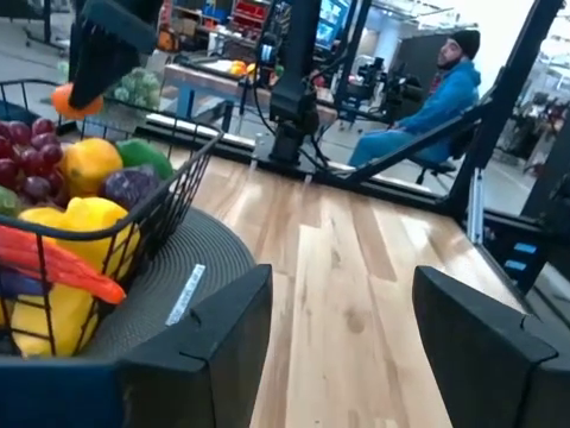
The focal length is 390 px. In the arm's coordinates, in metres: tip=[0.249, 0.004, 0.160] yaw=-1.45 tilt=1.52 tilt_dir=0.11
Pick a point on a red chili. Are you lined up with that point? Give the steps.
Red chili: pixel (14, 252)
Spot straight below the gripper: below the picture
Offset right in the picture ≈ -0.157 m
Offset up in the picture ≈ 0.089 m
Picture right, in the arm's axes = (cos(yaw), sin(yaw)) = (cos(-1.45), sin(-1.45)) = (0.121, -0.993)
Picture up, in the arm's axes = (-sin(yaw), cos(yaw)) = (0.993, 0.121)
Move = offset right · picture right + offset up · picture up = -0.157 · (0.121, -0.993) + 0.089 · (0.993, 0.121) = (0.069, 0.167) m
New position = tip + move = (0.249, 0.004) + (0.069, 0.167) = (0.318, 0.171) m
Distance to move = √(0.069² + 0.167²) = 0.181 m
Lined up (within 0.02 m)? 0.181 ≥ 0.02, so no
